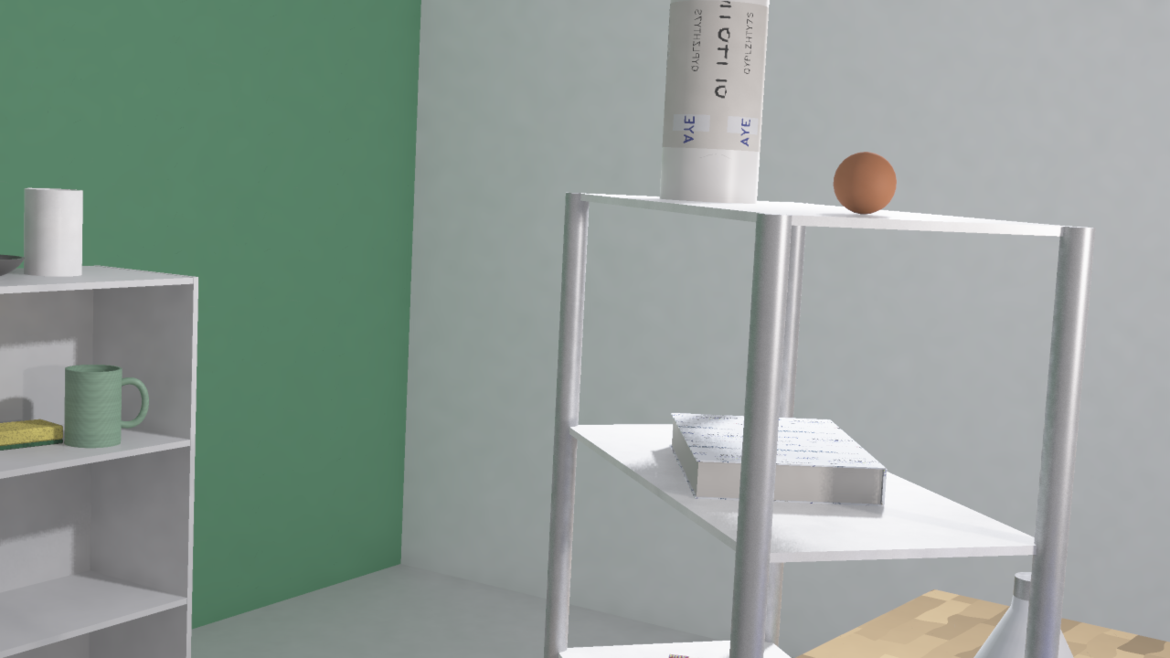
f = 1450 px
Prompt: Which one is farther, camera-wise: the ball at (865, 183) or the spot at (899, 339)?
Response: the spot at (899, 339)

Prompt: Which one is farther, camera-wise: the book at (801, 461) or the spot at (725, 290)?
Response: the spot at (725, 290)

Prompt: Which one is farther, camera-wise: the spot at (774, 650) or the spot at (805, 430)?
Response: the spot at (774, 650)

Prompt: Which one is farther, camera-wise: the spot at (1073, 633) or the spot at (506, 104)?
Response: the spot at (506, 104)

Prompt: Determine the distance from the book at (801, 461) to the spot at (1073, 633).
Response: 1.23m

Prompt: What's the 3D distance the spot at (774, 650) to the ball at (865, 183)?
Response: 0.53m

